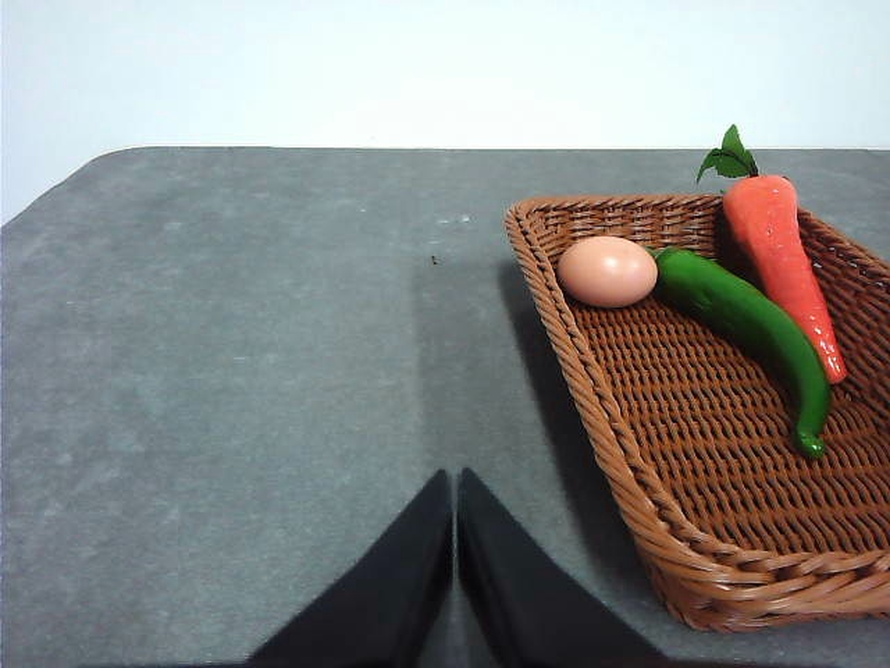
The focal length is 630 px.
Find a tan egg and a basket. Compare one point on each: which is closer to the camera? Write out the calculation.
Tan egg: pixel (608, 269), depth ~ 37.9 cm
Basket: pixel (696, 459), depth ~ 28.6 cm
Comparison: 28.6 < 37.9
Answer: basket
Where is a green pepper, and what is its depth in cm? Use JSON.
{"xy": [751, 327], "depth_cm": 34.7}
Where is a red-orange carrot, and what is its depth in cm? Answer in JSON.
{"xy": [780, 263], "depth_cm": 36.6}
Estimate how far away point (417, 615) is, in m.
0.08
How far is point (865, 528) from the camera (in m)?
0.26
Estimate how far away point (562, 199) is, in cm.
41.3
